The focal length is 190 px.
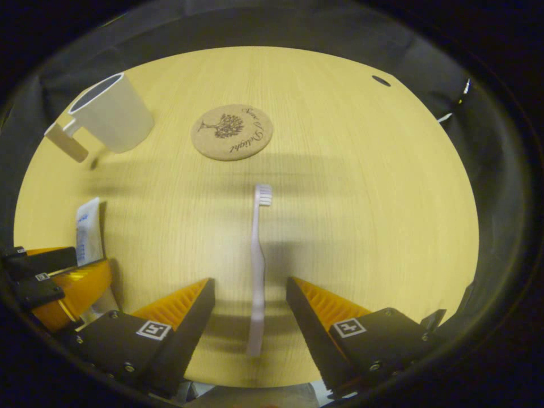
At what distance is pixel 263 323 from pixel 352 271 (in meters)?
0.10

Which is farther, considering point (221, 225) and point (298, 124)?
point (298, 124)

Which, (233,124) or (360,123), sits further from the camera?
(360,123)

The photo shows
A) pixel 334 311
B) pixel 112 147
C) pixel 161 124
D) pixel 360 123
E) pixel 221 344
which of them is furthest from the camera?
pixel 360 123

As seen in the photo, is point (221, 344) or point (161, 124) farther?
point (161, 124)

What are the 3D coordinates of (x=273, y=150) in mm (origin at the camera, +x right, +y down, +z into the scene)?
(3, -65, 187)

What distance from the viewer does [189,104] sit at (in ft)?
0.67

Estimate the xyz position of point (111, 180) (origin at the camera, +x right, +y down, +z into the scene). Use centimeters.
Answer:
(-19.8, -3.6, 16.0)

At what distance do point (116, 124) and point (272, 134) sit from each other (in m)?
0.18

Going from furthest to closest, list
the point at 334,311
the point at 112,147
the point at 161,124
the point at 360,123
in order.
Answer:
the point at 360,123 → the point at 161,124 → the point at 112,147 → the point at 334,311

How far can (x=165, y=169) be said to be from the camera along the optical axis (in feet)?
0.56

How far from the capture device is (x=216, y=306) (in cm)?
13.6

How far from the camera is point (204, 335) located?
0.410ft

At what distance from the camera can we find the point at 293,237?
162 millimetres

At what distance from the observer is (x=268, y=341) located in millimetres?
130

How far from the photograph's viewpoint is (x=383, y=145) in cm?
20.6

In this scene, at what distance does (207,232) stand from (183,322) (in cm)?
9.6

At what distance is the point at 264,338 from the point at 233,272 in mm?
86

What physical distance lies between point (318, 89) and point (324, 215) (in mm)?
231

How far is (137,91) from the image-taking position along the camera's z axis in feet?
0.71

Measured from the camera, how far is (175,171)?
0.559 ft

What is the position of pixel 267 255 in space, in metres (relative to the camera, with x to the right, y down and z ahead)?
(-0.003, 0.052, 0.155)

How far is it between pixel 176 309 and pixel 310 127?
9.51 inches
